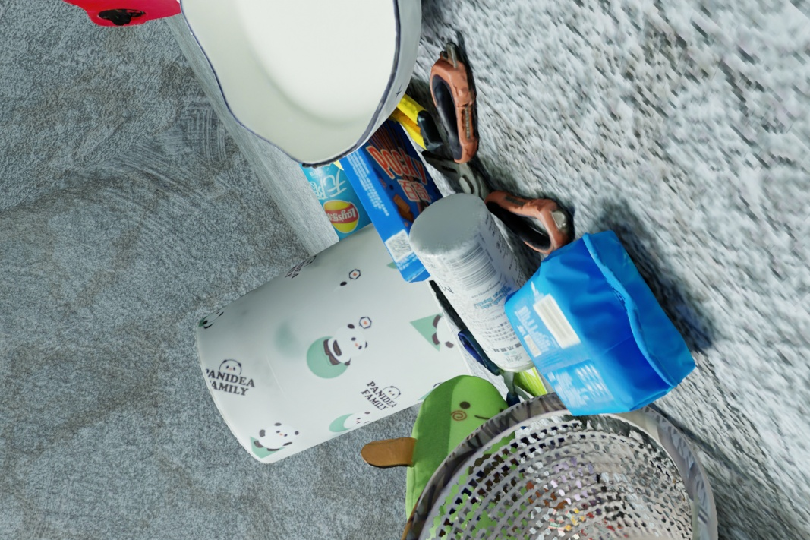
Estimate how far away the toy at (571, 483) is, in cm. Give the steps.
Opposite edges: (555, 439), (555, 528)
True size ≈ 9.0 cm
Size in pixels = 528 - 439 = 89 px
Focal length ≈ 700 px
Depth = focal length × true size / size in pixels = 700 × 9.0 / 89 = 70.8 cm
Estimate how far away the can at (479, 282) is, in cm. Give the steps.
Opposite edges: (427, 207), (533, 366)
True size ≈ 14.0 cm
Size in pixels = √((533 - 427)² + (366 - 207)²) = 191 px
Depth = focal length × true size / size in pixels = 700 × 14.0 / 191 = 51.3 cm
